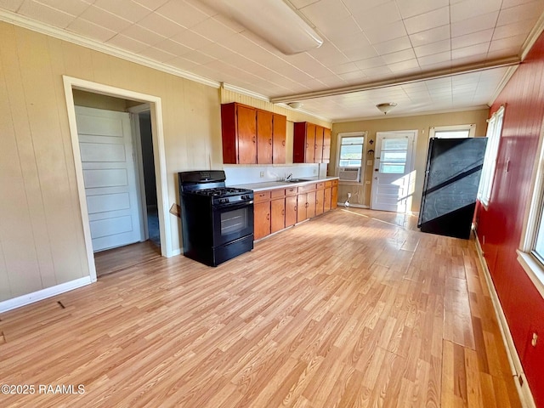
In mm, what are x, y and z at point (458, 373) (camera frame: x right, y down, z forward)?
(1220, 1109, 1576)

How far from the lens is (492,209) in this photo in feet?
10.4

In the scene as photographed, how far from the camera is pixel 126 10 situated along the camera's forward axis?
195 centimetres

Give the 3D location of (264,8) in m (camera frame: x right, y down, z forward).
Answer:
(-0.05, -1.39, 1.72)

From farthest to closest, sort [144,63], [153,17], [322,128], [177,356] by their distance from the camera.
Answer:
[322,128], [144,63], [153,17], [177,356]

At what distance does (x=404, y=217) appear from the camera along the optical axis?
19.3 feet

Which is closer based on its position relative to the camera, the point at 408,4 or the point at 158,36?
the point at 408,4

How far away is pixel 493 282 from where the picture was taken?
2.57 metres

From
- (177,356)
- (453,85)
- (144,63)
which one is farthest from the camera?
(453,85)

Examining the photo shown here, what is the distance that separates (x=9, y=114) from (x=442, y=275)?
4.70 m

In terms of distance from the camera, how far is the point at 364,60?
2857 mm

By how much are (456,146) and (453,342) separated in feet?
11.9

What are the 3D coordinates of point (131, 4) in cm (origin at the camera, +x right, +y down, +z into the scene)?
(-110, -156, 188)

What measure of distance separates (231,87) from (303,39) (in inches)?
80.9

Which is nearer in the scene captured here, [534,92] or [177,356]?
[177,356]

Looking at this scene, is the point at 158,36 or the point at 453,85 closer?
the point at 158,36

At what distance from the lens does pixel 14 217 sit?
2.18m

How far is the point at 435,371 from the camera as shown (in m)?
1.60

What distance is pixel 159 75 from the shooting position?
305 cm

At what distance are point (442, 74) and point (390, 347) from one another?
3.30 meters

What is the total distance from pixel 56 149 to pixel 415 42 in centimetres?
370

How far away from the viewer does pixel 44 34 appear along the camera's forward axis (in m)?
2.18

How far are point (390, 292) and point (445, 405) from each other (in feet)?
4.02
